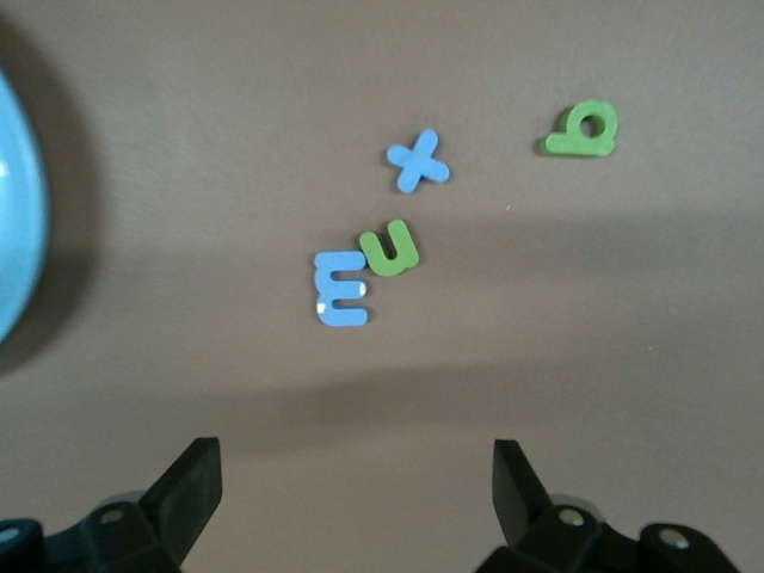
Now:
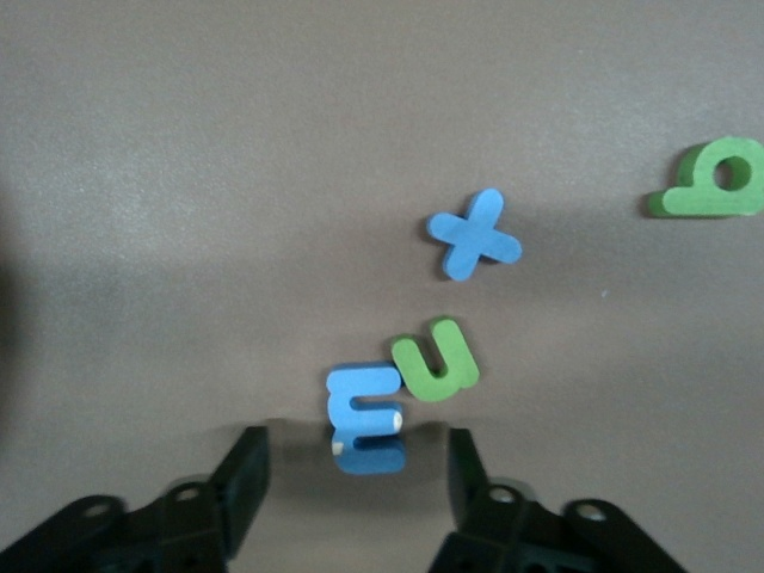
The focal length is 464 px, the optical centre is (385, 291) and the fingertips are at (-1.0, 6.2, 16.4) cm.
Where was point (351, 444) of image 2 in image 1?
[330, 304]
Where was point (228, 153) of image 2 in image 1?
[250, 99]
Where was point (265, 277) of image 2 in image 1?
[274, 188]
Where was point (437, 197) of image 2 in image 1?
[394, 135]
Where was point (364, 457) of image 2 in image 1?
[339, 314]
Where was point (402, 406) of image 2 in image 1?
[366, 279]
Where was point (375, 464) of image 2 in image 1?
[346, 319]
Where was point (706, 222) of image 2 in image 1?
[576, 160]
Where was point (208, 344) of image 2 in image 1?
[232, 234]
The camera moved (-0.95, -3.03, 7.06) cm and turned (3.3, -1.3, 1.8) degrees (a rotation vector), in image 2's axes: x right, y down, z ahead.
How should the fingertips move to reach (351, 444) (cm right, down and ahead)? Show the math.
In image 1: (330, 304)
Lens distortion: small
Without the rotation = (330, 304) rotated by (-3.3, 1.3, -1.8) degrees = (341, 332)
Shift in y = 332 - 444 = -112 px
Pixels from centre = 332 - 291 = 41 px
Depth = (focal length * move down - pixels from centre * move ahead) / shift = (464 * (-3.03) - 41 * 7.06) / (-112) = (-1405.92 - 289.46) / (-112) = -1695.38 / (-112) = 15.1 cm
Right of the camera = (x - centre x) * depth / focal length = (351 - 385) * 15.1 / 464 = -1.1 cm
Down from the camera = (y - centre y) * depth / focal length = (444 - 291) * 15.1 / 464 = 5.0 cm
From the fingertips = (right, down, depth) - fingertips = (-1.1, 5.0, 15.1) - (-1.0, 6.2, 16.4) = (-0.1, -1.2, -1.3) cm
Would the fingertips close on that exact spot? maybe
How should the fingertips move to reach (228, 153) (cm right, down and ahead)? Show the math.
In image 1: (250, 99)
Lens distortion: small
Without the rotation = (250, 99) rotated by (-3.3, 1.3, -1.8) degrees = (259, 135)
Shift in x = 259 - 228 = 31 px
Pixels from centre = 259 - 385 = -126 px
Depth = (focal length * move right - pixels from centre * move ahead) / shift = (464 * (-0.95) - (-126) * 7.06) / 31 = (-440.8 - (-889.56)) / 31 = 448.76 / 31 = 14.5 cm
Right of the camera = (x - centre x) * depth / focal length = (228 - 385) * 14.5 / 464 = -4.9 cm
Down from the camera = (y - centre y) * depth / focal length = (153 - 291) * 14.5 / 464 = -4.3 cm
From the fingertips = (right, down, depth) - fingertips = (-4.9, -4.3, 14.5) - (-1.0, 6.2, 16.4) = (-3.9, -10.5, -1.9) cm
Would the fingertips close on that exact spot? no
